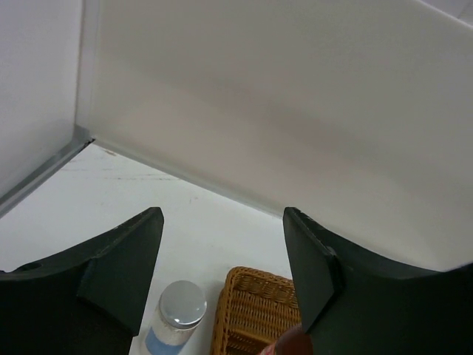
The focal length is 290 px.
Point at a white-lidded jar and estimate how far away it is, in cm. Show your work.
Position in the image: (181, 308)
Edge pixels: (154, 313), (194, 329)
Apparent size = sqrt((194 - 154)^2 + (329 - 313)^2) = 43 px
Actual size: about 5.2 cm
Distance = focal length * actual size / apparent size = 290 * 5.2 / 43 = 35.1 cm
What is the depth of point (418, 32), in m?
0.508
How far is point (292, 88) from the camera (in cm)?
60.5
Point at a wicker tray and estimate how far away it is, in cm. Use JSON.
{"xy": [256, 308], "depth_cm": 53.7}
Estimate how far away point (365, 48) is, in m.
0.538
